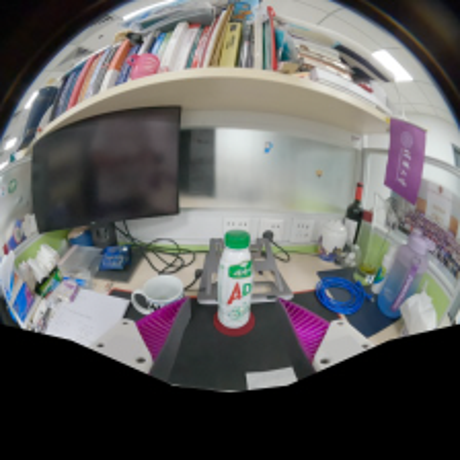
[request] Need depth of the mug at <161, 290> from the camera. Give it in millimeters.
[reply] Approximately 334 millimetres.
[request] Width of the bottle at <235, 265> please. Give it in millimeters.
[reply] Approximately 55 millimetres.
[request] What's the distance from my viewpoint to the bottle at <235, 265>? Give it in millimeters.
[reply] Approximately 280 millimetres.
